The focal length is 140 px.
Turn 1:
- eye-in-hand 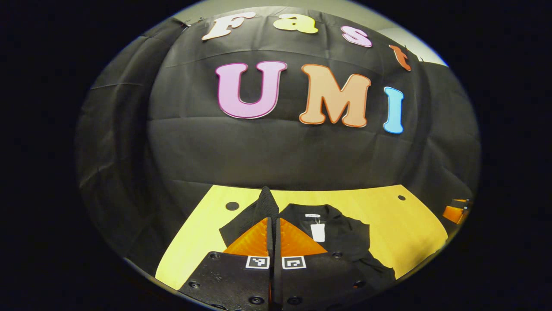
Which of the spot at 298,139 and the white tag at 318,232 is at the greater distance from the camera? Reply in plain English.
In terms of distance to the camera, between the spot at 298,139 and the white tag at 318,232 the larger belongs to the spot at 298,139.
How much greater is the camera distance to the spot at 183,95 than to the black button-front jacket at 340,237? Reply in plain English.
The spot at 183,95 sits deeper in the scene than the black button-front jacket at 340,237, by 0.179 metres.
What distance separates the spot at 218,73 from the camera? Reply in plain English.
From the viewpoint of this photo, the spot at 218,73 is 0.458 metres away.
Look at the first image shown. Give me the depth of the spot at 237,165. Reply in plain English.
The scene depth at the spot at 237,165 is 0.590 metres.
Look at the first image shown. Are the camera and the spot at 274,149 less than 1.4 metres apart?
yes
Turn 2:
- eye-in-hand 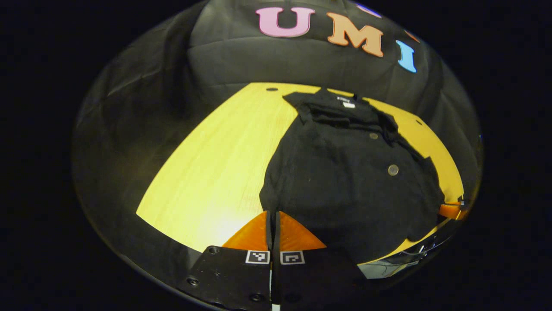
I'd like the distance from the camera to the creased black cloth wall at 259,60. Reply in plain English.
The distance from the camera to the creased black cloth wall at 259,60 comes out to 0.541 metres.
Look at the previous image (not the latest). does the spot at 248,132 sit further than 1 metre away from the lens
no
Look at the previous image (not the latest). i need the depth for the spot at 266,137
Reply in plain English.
The camera is separated from the spot at 266,137 by 0.554 metres.
